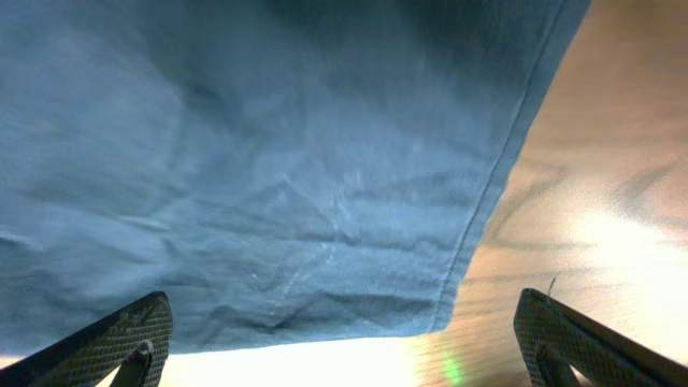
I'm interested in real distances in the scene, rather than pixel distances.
Distance (the point at 84,318, the point at 607,196)	308 mm
depth at the point at 668,99	192 mm
shallower of the point at 607,196 and the point at 84,318	the point at 84,318
which nearer the point at 323,255 vs the point at 277,371	the point at 323,255
the point at 654,70 depth	183 mm
the point at 157,180 camera distance	160 mm
distance the point at 277,371 to the point at 157,180	142 mm
d(the point at 654,70, the point at 668,99)	22 mm
